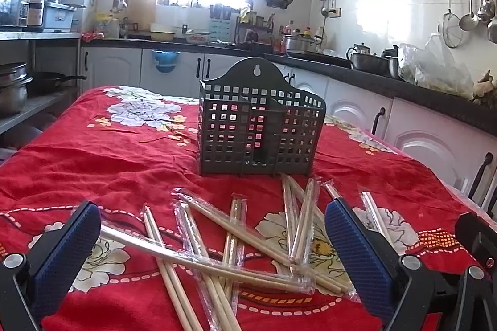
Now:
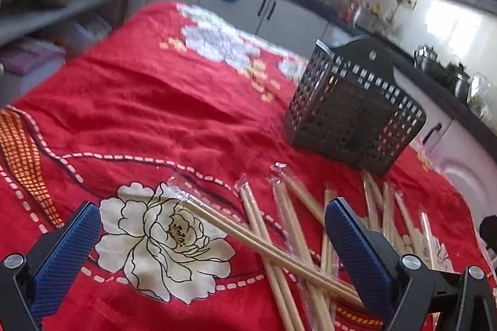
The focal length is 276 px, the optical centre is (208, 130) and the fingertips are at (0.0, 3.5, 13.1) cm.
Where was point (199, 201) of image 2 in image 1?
[105, 227]
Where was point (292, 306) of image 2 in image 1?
[181, 292]
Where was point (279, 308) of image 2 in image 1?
[171, 296]
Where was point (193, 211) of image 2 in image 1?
[100, 234]
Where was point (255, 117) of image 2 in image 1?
[163, 160]
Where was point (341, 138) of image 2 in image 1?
[245, 153]
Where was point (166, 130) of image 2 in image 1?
[85, 185]
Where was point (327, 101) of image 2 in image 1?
[220, 126]
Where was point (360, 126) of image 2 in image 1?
[264, 137]
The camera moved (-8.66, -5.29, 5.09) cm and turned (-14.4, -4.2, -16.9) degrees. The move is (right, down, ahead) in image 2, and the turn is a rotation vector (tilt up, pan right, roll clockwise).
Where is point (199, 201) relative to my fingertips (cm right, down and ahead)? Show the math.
In image 1: (105, 227)
Lens distortion: too large to triangulate
Estimated depth ≈ 18.6 cm
Right of the camera = (x − centre x) × depth / focal length = (199 − 208) × 18.6 / 276 = -0.6 cm
Down from the camera = (y − centre y) × depth / focal length = (201 − 130) × 18.6 / 276 = 4.8 cm
Offset = (right, down, depth) − fingertips = (-0.6, 4.8, 18.6) − (0.0, 3.5, 13.1) = (-0.6, 1.3, 5.5) cm
Would the fingertips close on that exact spot? no
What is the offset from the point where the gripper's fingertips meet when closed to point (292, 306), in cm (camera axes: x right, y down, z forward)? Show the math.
In image 1: (181, 292)
Lens distortion: too large to triangulate
Estimated depth ≈ 14.5 cm
Right of the camera ≈ 5.4 cm
Down from the camera ≈ 11.3 cm
Offset = (right, down, depth) − fingertips = (5.4, 11.3, 14.5) − (0.0, 3.5, 13.1) = (5.4, 7.8, 1.4) cm
Would the fingertips close on that exact spot? no
